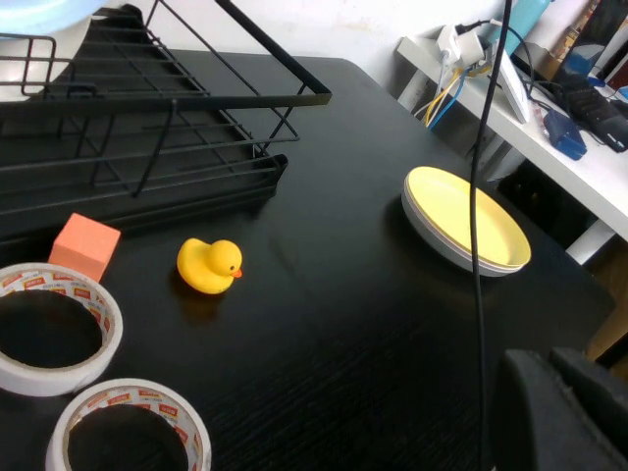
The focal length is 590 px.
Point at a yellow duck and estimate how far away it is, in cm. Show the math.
Pixel: (208, 267)
Endpoints: (176, 264), (239, 268)
Size in the image = sqrt((239 - 176)^2 + (268 - 264)^2) = 63 px
Real size: about 5.3 cm
Distance from the camera = focal length * real size / size in the image = 590 * 5.3 / 63 = 49.6 cm
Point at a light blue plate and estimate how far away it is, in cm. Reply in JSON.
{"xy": [23, 17], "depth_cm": 45.7}
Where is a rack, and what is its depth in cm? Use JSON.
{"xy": [123, 141], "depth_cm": 60.3}
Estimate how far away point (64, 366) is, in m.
0.392
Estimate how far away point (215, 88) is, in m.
0.796
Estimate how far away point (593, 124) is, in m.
1.499
